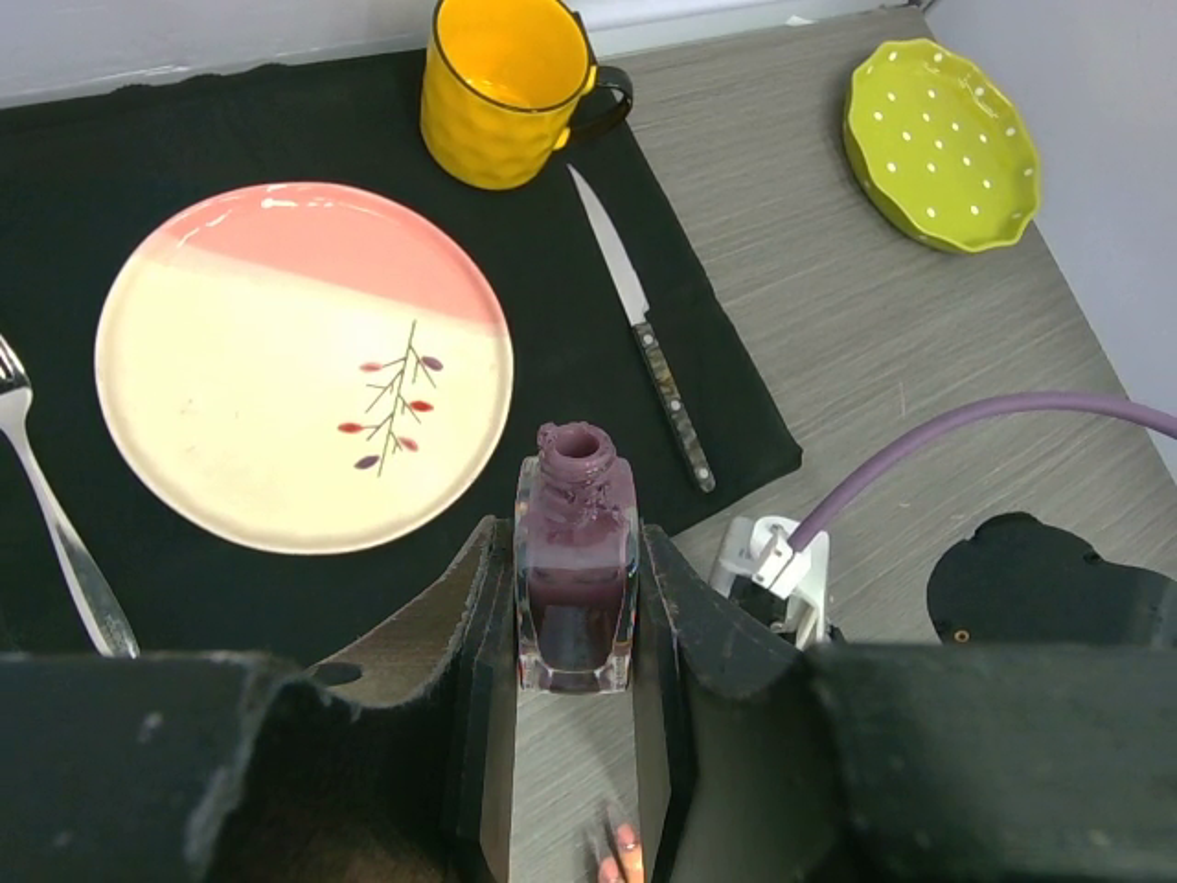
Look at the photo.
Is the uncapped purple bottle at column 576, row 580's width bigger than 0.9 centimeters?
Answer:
Yep
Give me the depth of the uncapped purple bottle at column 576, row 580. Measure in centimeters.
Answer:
It's roughly 11.4 centimeters from the lens.
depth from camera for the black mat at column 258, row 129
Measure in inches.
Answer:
I'd say 16.3 inches.
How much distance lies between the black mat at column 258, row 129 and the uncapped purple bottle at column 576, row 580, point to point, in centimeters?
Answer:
Somewhere around 40.9 centimeters.
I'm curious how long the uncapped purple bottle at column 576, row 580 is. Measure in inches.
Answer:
It's 1.9 inches long.
